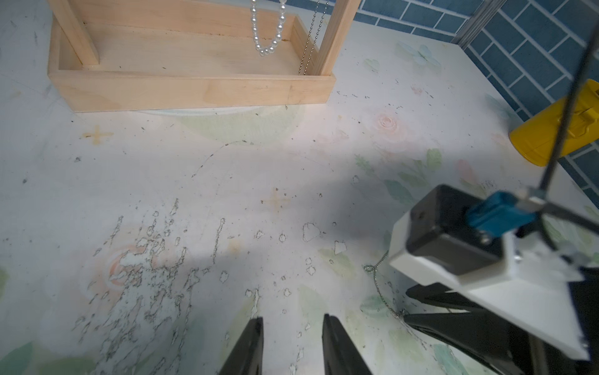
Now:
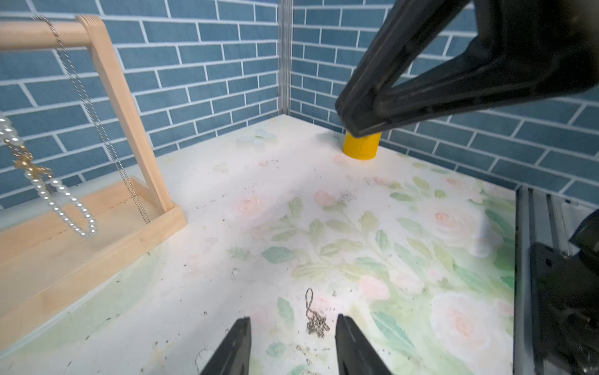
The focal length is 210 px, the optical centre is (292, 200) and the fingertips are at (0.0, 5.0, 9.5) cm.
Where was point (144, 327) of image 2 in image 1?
[270, 169]
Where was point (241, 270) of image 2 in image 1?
[361, 181]
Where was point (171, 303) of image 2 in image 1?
[295, 166]
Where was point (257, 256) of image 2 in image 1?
[380, 180]
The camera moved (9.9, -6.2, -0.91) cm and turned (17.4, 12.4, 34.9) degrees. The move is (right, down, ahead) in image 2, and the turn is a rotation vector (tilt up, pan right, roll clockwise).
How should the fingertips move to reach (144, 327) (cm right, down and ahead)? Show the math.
In image 1: (270, 169)
Lens distortion: small
Corrected for the turn = (270, 169) rotated by (-17.4, -12.4, -34.9) degrees = (229, 263)
Parallax in x = 229 − 144 = 85 px
Pixels from centre = 229 − 292 = -63 px
Depth = (focal length × move right − pixels from centre × move ahead) / parallax = (210 × 9.9 − (-63) × (-0.91)) / 85 = (2079 − 57.33) / 85 = 2021.67 / 85 = 23.8 cm
Right of the camera ≈ -16.8 cm
Down from the camera ≈ 13.4 cm
From the fingertips = (right, down, depth) − fingertips = (-16.8, 13.4, 23.8) − (0.0, 5.0, 9.5) = (-16.8, 8.4, 14.3) cm
Is that point where the fingertips would close? no
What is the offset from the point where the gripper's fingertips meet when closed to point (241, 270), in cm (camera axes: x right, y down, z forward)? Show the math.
In image 1: (361, 181)
Lens distortion: small
Corrected for the turn = (361, 181) rotated by (-17.4, -12.4, -34.9) degrees = (312, 220)
Parallax in x = 312 − 241 = 71 px
Pixels from centre = 312 − 292 = 20 px
Depth = (focal length × move right − pixels from centre × move ahead) / parallax = (210 × 9.9 − 20 × (-0.91)) / 71 = (2079 − (-18.2)) / 71 = 2097.2 / 71 = 29.5 cm
Right of the camera ≈ -7.2 cm
Down from the camera ≈ 9.1 cm
From the fingertips = (right, down, depth) − fingertips = (-7.2, 9.1, 29.5) − (0.0, 5.0, 9.5) = (-7.2, 4.1, 20.0) cm
Is that point where the fingertips would close? no
